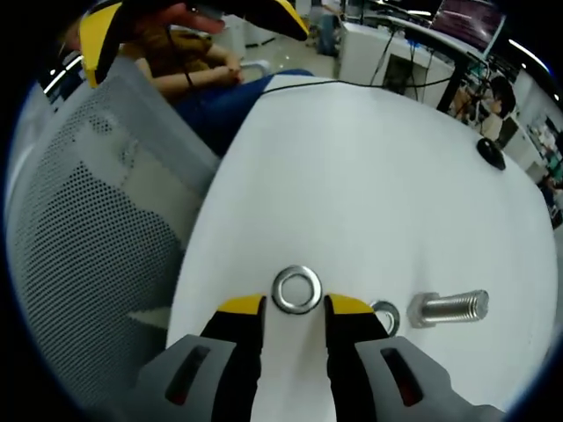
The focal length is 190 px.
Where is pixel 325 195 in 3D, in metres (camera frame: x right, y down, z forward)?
(0.033, -0.017, 0.161)

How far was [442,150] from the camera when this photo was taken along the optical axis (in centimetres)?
19.2

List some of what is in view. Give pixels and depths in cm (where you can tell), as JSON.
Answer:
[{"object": "large bolt", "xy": [449, 307]}, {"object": "washer", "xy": [297, 290], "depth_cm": 12.6}, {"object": "white desk", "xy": [352, 157], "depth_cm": 18.1}]

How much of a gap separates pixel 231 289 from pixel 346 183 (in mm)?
134

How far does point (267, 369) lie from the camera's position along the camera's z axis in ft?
0.323

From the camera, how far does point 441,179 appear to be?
168mm

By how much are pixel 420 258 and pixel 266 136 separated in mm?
201

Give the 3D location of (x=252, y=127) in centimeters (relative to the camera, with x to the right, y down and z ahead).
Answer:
(-4.3, -10.8, 20.9)

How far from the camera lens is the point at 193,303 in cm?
12.1

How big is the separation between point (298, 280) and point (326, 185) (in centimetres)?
8.7

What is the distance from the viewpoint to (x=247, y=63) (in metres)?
0.660

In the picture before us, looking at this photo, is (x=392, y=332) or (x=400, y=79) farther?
(x=400, y=79)

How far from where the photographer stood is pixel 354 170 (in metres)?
0.173

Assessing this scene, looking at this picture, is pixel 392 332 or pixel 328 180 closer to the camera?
pixel 392 332

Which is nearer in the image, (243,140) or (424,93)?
(243,140)

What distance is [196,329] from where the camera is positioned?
11.2cm

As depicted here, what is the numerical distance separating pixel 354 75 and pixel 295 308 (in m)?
2.156

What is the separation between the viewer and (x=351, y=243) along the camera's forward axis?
0.140 meters
